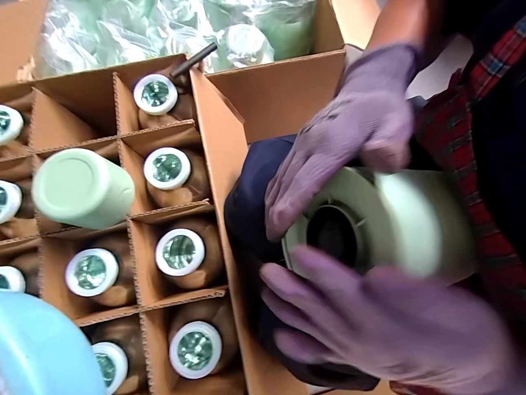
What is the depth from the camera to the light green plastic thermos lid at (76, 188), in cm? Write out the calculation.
Edges: (31, 188), (134, 188)
Real span across the line of sight ≈ 11.9 cm
Apparent span = 134 - 31 = 103 px
Focal length ≈ 260 px
Distance from the camera = focal length · real span / apparent span = 260 · 11.9 / 103 = 30.0 cm
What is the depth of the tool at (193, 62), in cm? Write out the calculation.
Edges: (170, 77), (217, 44)
Real span across the line of sight ≈ 8.1 cm
Apparent span = √((217 - 170)² + (77 - 44)²) = 57 px
Distance from the camera = focal length · real span / apparent span = 260 · 8.1 / 57 = 36.9 cm
